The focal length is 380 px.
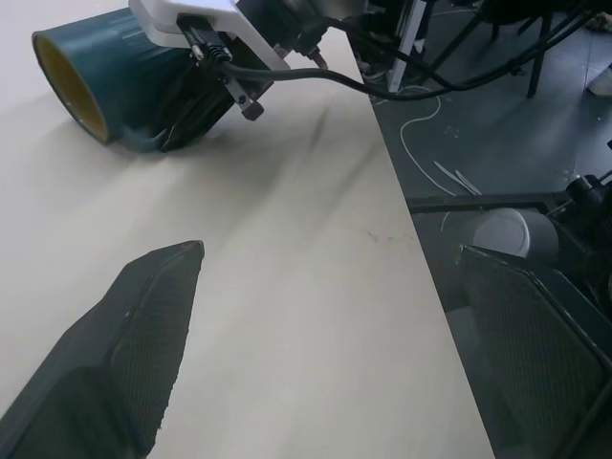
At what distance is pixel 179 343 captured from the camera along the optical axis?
0.08 m

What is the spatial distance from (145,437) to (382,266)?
0.18 meters

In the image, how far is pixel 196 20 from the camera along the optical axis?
20.5 centimetres

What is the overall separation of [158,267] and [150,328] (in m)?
0.01

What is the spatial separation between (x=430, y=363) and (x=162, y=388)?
160 millimetres

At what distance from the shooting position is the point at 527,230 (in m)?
0.39

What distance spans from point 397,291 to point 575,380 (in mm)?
163

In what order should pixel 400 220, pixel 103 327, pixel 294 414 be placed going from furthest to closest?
pixel 400 220, pixel 294 414, pixel 103 327

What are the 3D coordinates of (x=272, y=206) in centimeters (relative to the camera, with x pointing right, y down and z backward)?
(-2.3, -1.7, -25.7)

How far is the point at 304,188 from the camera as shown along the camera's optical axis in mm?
268

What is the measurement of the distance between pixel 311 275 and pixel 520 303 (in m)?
0.16

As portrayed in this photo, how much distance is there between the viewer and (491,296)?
0.270 ft

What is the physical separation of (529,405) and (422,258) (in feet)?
0.57

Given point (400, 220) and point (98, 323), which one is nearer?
point (98, 323)

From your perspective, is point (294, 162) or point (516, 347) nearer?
point (516, 347)

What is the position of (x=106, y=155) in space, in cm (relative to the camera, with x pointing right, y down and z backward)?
(-14.6, -5.6, -27.5)

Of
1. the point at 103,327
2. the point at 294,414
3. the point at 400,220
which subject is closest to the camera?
the point at 103,327

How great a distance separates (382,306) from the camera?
217 millimetres

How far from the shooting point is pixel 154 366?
0.230 ft

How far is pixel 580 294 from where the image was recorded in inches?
2.76

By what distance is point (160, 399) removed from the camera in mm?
73

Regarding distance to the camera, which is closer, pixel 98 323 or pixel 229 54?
pixel 98 323

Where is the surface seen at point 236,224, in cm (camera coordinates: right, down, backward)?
(-4.5, -0.4, -24.5)
